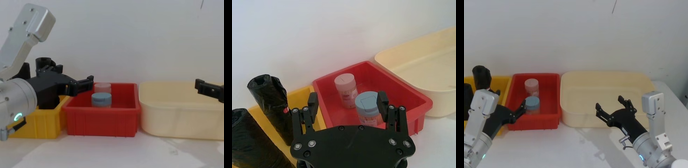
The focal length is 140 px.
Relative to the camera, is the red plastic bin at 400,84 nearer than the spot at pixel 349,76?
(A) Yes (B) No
A
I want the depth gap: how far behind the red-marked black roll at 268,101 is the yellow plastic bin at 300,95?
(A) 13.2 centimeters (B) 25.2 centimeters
A
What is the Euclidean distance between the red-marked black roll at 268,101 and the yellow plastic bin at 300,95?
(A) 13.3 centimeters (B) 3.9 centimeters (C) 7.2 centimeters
A
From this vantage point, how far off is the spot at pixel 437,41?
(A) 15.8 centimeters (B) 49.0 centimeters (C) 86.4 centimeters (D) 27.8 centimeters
B
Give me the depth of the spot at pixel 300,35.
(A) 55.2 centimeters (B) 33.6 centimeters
B
